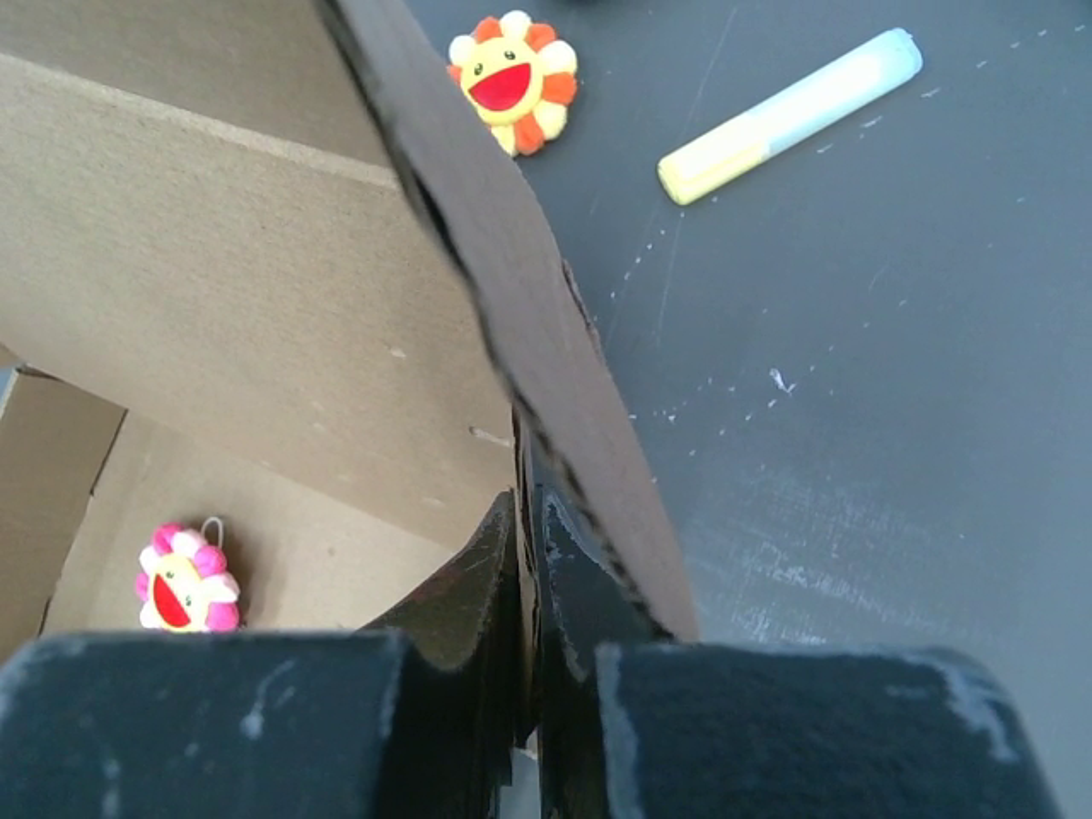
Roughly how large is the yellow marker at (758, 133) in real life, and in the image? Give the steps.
Real size ≈ 12.1 cm
Opposite edges: (664, 187), (915, 46)
Apparent size = √((915 − 664)² + (187 − 46)²) = 288 px
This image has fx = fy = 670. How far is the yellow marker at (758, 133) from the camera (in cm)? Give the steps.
Distance = focal length × real size ÷ apparent size = 670 × 12.1 ÷ 288 = 28.1 cm
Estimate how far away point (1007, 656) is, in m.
0.268
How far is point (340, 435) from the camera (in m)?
0.203
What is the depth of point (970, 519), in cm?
27.5
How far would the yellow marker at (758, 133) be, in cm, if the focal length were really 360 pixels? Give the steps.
Distance = focal length × real size ÷ apparent size = 360 × 12.1 ÷ 288 = 15.1 cm
